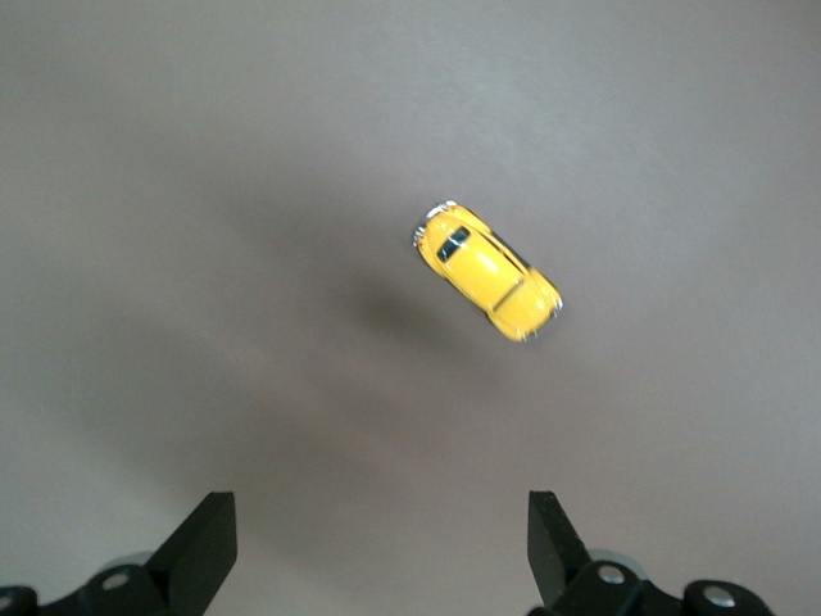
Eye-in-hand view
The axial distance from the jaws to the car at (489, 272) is 6.2 inches.
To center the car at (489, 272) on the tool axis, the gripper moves 2.3 inches right and 2.9 inches up.
